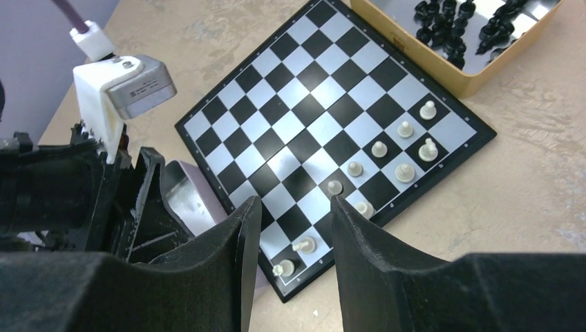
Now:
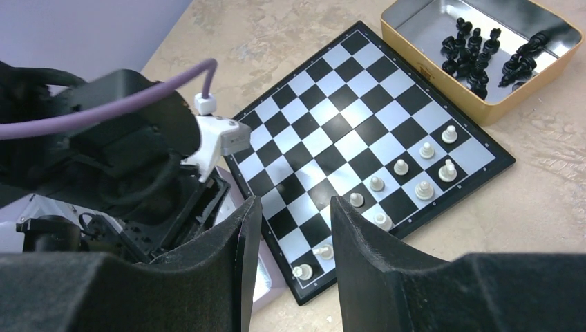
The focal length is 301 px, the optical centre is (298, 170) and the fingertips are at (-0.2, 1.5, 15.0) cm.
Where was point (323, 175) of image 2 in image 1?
[298, 163]
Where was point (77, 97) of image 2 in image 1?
out of view
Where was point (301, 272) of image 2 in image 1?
[282, 270]
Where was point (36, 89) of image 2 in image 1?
out of view
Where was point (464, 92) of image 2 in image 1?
[441, 63]
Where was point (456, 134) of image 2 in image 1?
[435, 110]
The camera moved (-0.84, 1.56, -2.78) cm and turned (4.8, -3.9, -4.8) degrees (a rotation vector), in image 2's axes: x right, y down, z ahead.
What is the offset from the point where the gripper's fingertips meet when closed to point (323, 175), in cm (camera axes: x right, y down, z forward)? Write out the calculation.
Match in image 1: (298, 163)
Lens distortion: small
Corrected for the turn = (298, 163) rotated by (-4.8, 3.9, 4.8) degrees = (318, 189)
Parallax in y = 189 − 175 = 14 px
Pixels from centre = 189 − 170 = 19 px
Depth = (focal length × move down − pixels from centre × move ahead) ÷ parallax = (301 × 1.56 − 19 × (-2.78)) ÷ 14 = (469.56 − (-52.82)) ÷ 14 = 522.38 ÷ 14 = 37.3 cm
Right of the camera = (x − centre x) × depth ÷ focal length = (323 − 298) × 37.3 ÷ 301 = 3.1 cm
Down from the camera = (y − centre y) × depth ÷ focal length = (175 − 170) × 37.3 ÷ 301 = 0.6 cm
Offset = (right, down, depth) − fingertips = (3.1, 0.6, 37.3) − (-0.2, 1.5, 15.0) = (3.3, -0.9, 22.3) cm
Between the fingers? no
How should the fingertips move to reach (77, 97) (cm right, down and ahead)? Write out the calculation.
Match in image 1: out of view, so can't triangulate
Depth by eye ≈ 18.8 cm
Right of the camera ≈ -14.0 cm
Down from the camera ≈ -4.6 cm
Offset = (right, down, depth) − fingertips = (-14.0, -4.6, 18.8) − (-0.2, 1.5, 15.0) = (-13.8, -6.1, 3.8) cm
Between the fingers? no
